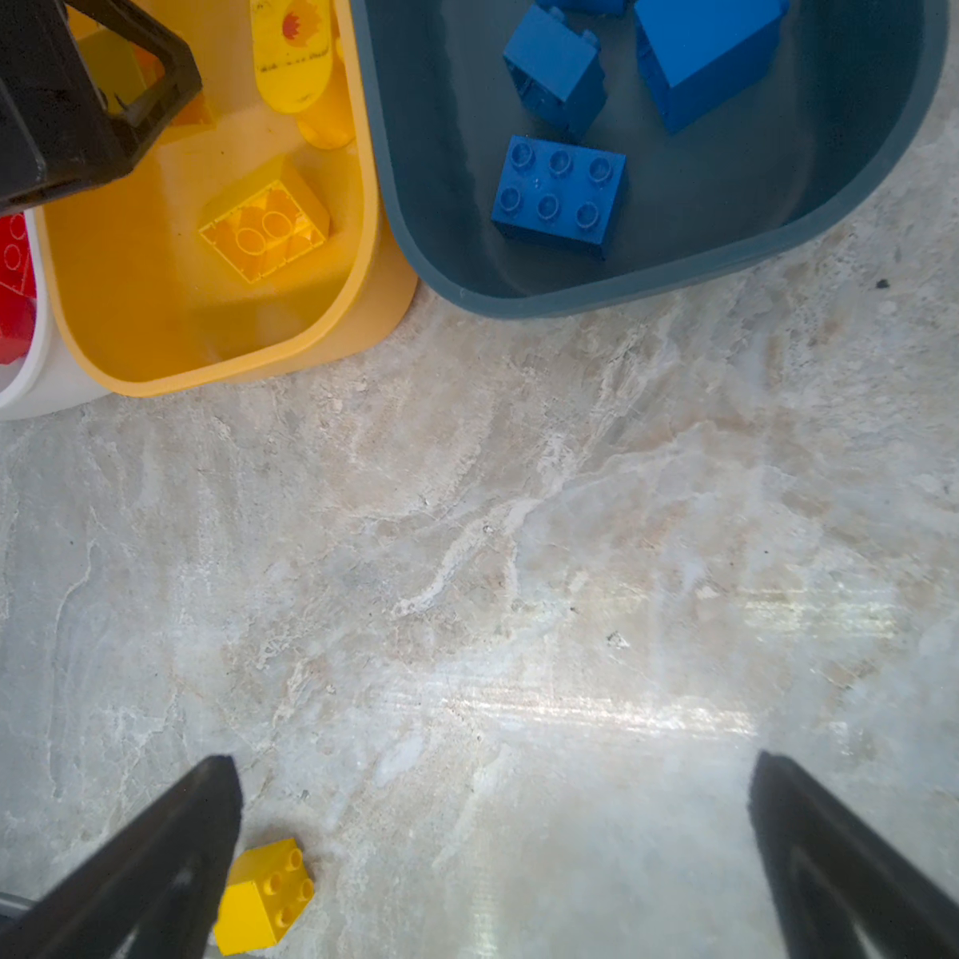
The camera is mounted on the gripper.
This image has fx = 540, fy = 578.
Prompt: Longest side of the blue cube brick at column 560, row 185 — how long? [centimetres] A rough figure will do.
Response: ~5 cm

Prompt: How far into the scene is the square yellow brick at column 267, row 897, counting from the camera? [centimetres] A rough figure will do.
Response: ~27 cm

